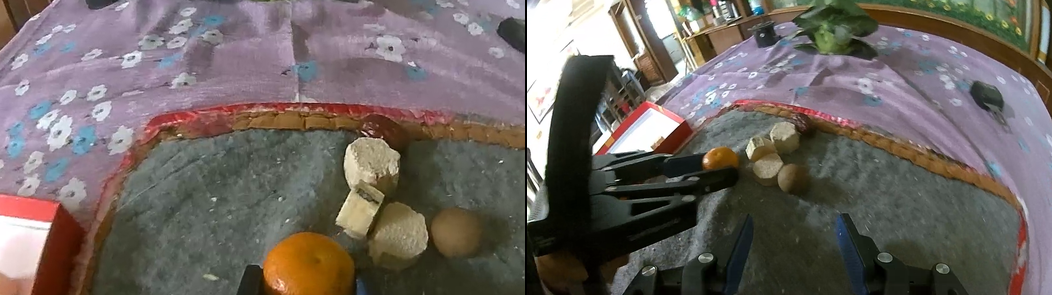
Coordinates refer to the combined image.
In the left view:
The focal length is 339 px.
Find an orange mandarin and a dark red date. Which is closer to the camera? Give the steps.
Orange mandarin: at (307, 278), depth ≈ 10.7 cm
Dark red date: at (383, 130), depth ≈ 16.9 cm
Compare the depths: 10.7 < 16.9
Closer to the camera: orange mandarin
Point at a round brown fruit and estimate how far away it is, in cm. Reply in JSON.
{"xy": [456, 231], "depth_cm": 13.7}
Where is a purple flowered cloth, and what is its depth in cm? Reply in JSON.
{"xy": [200, 57], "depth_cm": 23.6}
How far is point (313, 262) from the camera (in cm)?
10.9
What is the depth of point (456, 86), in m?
0.224
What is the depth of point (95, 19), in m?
0.296
